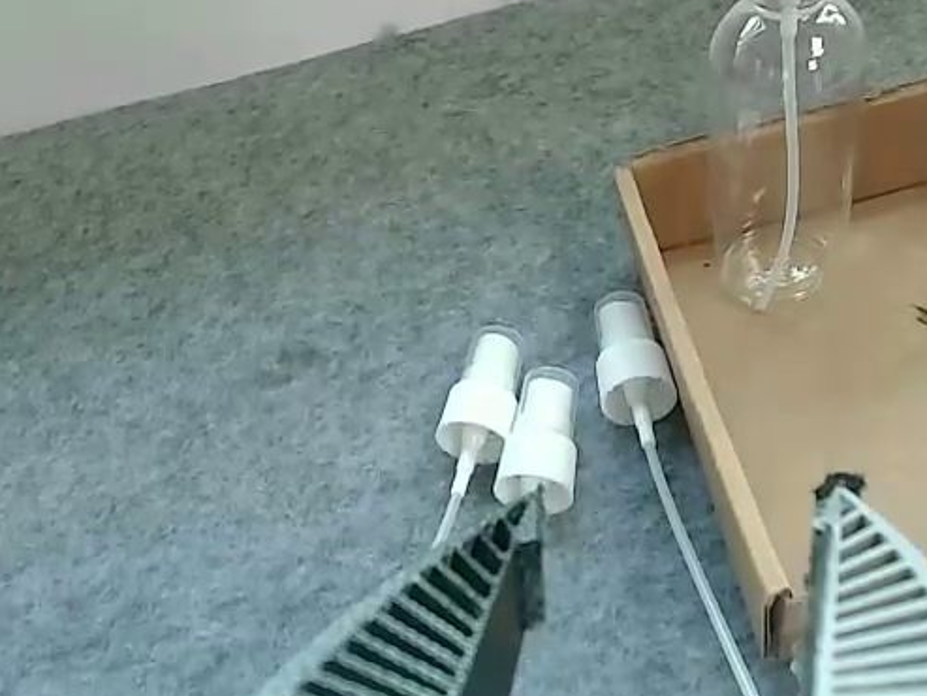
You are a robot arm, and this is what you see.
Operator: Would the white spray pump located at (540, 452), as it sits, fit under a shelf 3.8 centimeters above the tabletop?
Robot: Yes
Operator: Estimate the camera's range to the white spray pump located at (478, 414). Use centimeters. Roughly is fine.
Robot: Around 25 centimeters
